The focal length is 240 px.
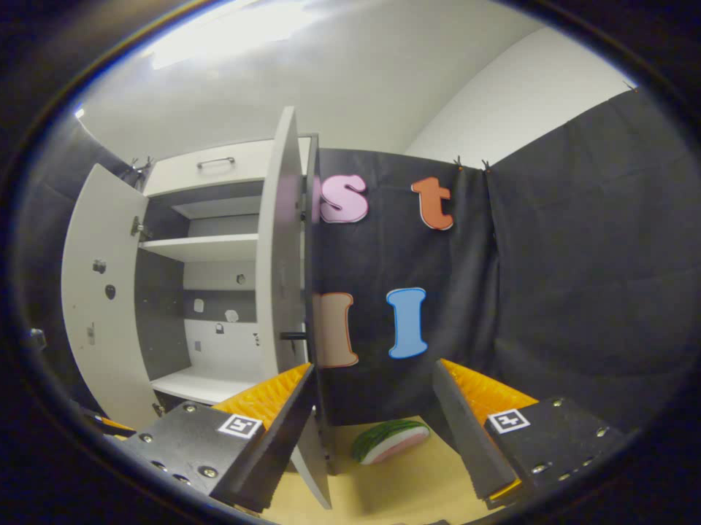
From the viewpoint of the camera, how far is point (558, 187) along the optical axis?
586 millimetres

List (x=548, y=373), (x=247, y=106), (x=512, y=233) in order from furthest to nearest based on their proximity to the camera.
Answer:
(x=247, y=106)
(x=512, y=233)
(x=548, y=373)

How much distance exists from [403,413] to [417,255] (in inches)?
29.68

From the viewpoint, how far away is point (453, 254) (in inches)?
35.60

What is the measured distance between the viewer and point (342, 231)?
85.5 centimetres

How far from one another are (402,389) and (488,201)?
1045 mm

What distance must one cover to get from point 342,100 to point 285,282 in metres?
2.103

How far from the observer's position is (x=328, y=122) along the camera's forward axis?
1.889m

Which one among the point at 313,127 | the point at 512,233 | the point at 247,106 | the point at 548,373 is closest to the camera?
the point at 548,373

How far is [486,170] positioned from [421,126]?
1.394 meters

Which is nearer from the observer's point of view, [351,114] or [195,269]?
[195,269]

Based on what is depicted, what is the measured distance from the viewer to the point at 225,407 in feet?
0.259

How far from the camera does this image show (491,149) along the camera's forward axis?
1030 millimetres

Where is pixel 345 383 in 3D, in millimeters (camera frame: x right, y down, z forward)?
(-30, 515, 767)

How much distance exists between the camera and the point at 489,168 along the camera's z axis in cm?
97.8

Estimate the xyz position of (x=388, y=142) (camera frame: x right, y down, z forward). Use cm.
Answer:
(38.2, -150.4, 223.4)

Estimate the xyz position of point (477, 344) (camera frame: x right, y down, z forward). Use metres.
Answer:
(0.534, 0.397, 0.827)

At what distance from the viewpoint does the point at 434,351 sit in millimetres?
815

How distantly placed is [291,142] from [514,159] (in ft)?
3.515

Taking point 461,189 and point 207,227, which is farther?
point 461,189

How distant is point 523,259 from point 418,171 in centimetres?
64.3

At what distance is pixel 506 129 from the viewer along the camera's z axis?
89.0 cm

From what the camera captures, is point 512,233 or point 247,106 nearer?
point 512,233
